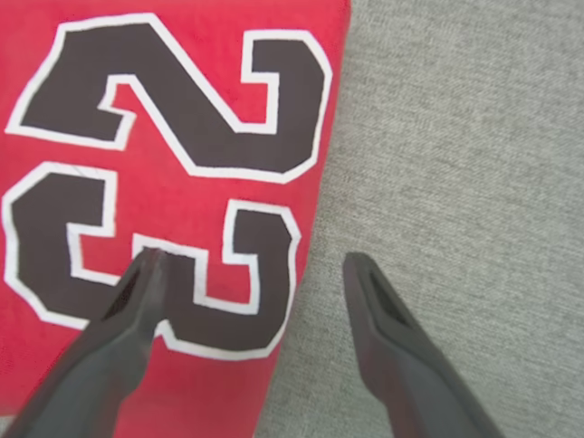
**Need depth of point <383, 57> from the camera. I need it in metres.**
Around 0.146 metres.

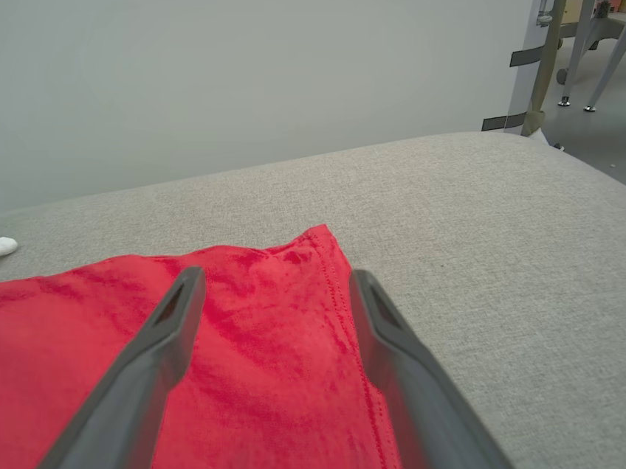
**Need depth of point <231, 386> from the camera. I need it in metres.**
Around 0.173 metres.

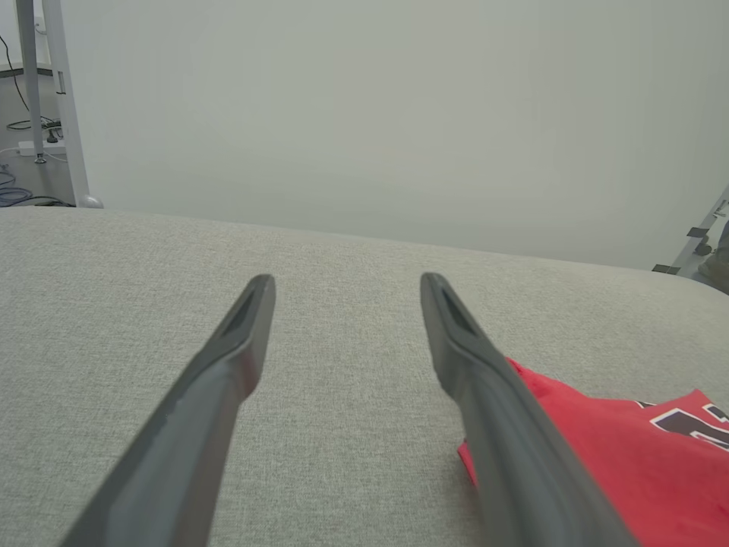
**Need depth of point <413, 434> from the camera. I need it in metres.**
Around 0.240 metres.

